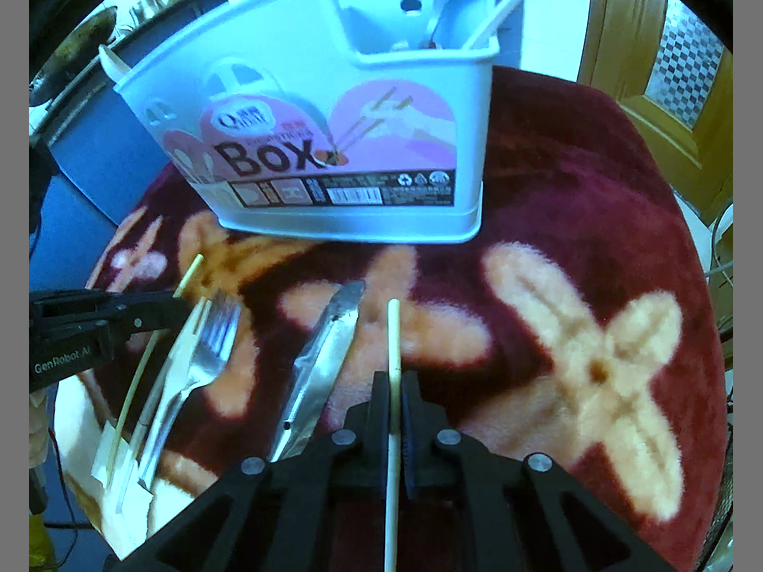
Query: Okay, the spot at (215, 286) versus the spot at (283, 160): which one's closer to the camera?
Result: The spot at (283, 160)
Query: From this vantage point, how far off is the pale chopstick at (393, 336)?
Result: 0.127 meters
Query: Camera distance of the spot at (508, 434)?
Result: 0.103 meters
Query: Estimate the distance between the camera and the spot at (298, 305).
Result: 0.151 meters
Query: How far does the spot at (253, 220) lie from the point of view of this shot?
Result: 0.178 meters
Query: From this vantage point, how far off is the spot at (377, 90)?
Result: 0.086 meters
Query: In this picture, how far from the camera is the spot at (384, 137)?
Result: 0.106 meters
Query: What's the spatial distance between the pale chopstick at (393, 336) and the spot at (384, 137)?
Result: 0.083 meters
